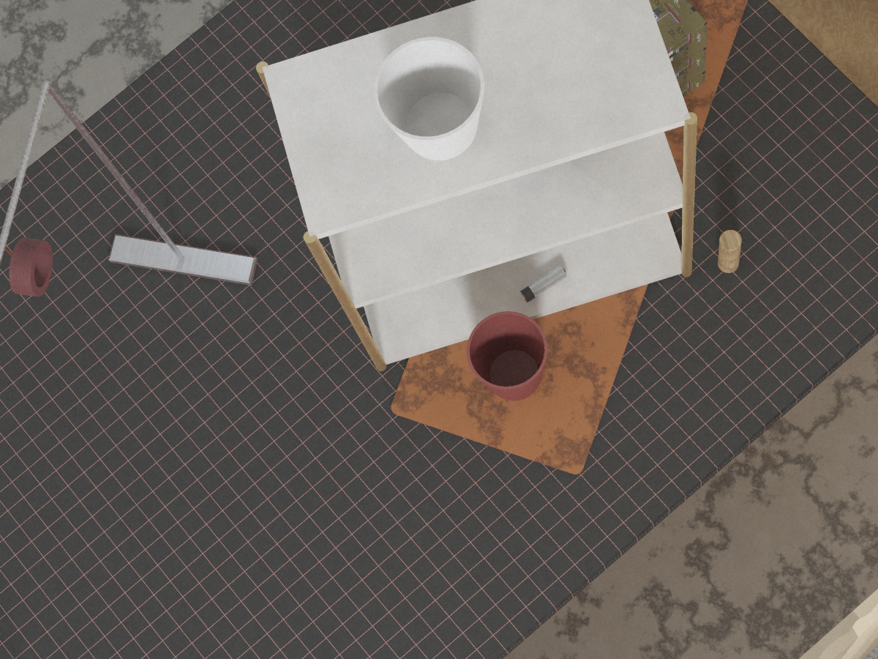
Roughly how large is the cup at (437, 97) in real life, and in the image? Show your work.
Real size ≈ 9.5 cm
Edges: (392, 52), (475, 135)
Apparent size = sqrt((475 - 392)^2 + (135 - 52)^2) = 117 px
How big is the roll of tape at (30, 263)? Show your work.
Real size ≈ 4.7 cm
Edges: (27, 294), (34, 239)
Apparent size = sqrt((34 - 27)^2 + (294 - 239)^2) = 55 px
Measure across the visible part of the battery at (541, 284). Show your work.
Real size ≈ 5.1 cm
Edges: (523, 296), (564, 270)
Apparent size = sqrt((564 - 523)^2 + (296 - 270)^2) = 49 px
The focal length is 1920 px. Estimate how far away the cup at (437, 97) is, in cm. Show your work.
Distance = focal length * real size / apparent size = 1920 * 9.5 / 117 = 155.9 cm
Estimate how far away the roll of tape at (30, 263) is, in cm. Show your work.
Distance = focal length * real size / apparent size = 1920 * 4.7 / 55 = 164.1 cm
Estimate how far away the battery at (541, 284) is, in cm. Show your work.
Distance = focal length * real size / apparent size = 1920 * 5.1 / 49 = 199.8 cm
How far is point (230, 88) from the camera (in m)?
2.12
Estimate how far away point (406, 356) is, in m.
2.00
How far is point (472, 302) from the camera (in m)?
2.00
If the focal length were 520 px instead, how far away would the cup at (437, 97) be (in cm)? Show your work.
Distance = focal length * real size / apparent size = 520 * 9.5 / 117 = 42.2 cm
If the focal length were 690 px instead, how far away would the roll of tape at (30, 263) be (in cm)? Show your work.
Distance = focal length * real size / apparent size = 690 * 4.7 / 55 = 59.0 cm
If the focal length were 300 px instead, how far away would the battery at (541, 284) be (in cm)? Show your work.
Distance = focal length * real size / apparent size = 300 * 5.1 / 49 = 31.2 cm
